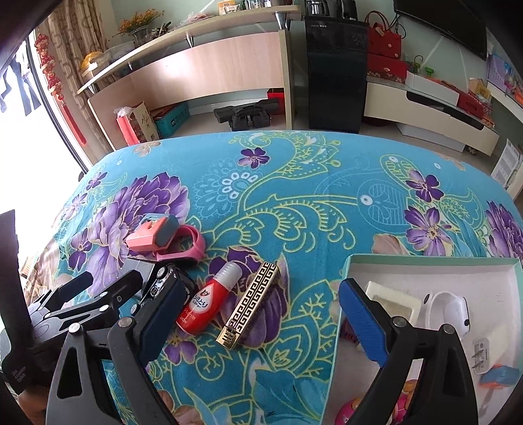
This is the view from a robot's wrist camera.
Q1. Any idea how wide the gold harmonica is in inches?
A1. I'd put it at 0.6 inches.

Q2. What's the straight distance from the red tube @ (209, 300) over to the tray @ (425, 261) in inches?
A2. Looks like 7.6 inches.

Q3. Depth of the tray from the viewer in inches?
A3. Maybe 5.2 inches.

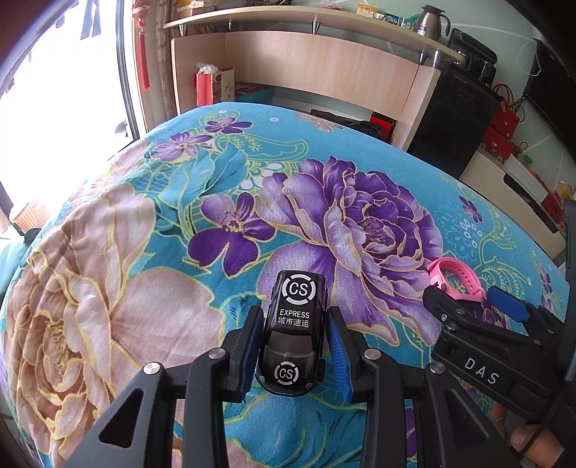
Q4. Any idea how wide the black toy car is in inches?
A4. I'd put it at 1.2 inches.

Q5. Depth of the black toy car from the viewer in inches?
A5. Maybe 4.0 inches.

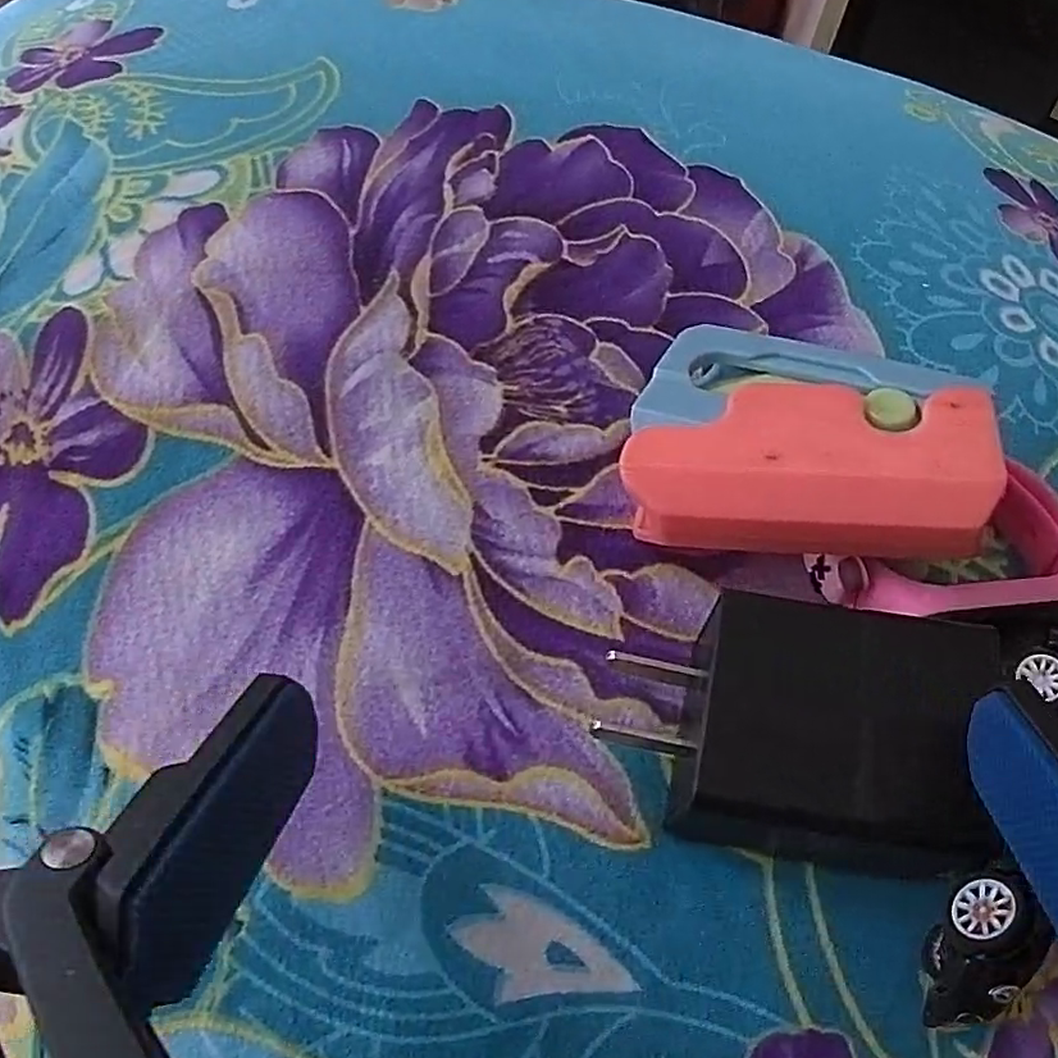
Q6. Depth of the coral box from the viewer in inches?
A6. Maybe 5.2 inches.

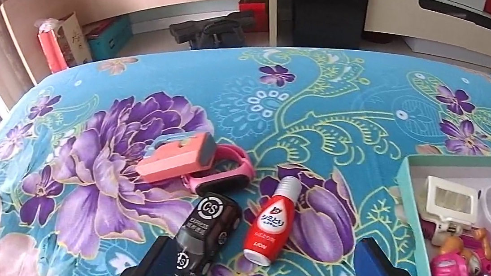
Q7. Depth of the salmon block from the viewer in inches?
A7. Maybe 8.3 inches.

